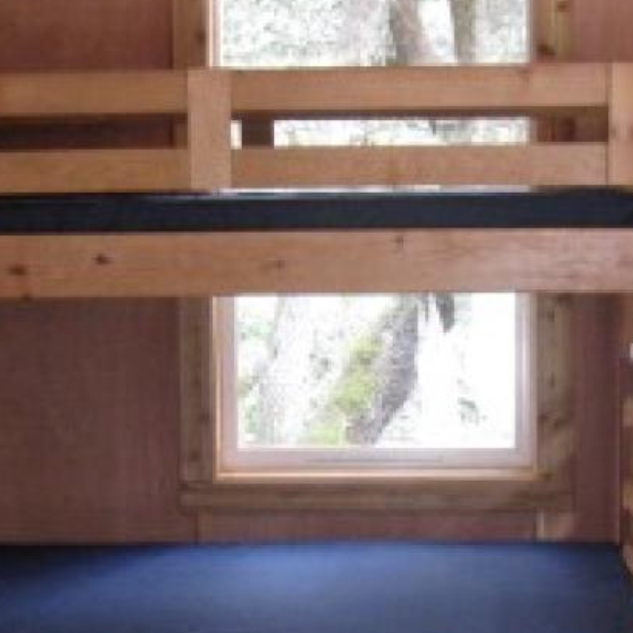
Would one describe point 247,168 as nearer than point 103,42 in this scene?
Yes

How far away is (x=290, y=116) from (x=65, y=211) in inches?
27.3

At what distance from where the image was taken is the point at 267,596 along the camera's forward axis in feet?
11.7

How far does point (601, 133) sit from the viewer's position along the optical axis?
398 centimetres

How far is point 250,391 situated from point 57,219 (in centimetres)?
119

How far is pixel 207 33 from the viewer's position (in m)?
4.23

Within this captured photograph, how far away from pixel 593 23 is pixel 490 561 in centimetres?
142

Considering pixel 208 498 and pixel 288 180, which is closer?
pixel 288 180

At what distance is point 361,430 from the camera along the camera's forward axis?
4.38 m

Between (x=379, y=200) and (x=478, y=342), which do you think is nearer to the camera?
(x=379, y=200)

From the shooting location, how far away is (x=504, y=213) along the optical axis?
10.5 feet

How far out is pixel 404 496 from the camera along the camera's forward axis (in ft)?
14.0

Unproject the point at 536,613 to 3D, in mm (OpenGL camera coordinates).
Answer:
(481, -648, -3414)

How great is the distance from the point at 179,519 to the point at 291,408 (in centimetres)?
43

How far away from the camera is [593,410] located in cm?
425

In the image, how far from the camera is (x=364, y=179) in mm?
3215

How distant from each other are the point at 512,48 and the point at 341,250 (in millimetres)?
1259

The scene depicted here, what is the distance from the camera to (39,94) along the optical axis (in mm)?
3271

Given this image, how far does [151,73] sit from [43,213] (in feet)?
1.24

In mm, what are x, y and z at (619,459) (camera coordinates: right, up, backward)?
(816, -384, -4224)

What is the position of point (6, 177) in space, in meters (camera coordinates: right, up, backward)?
(-0.63, 0.28, -3.29)
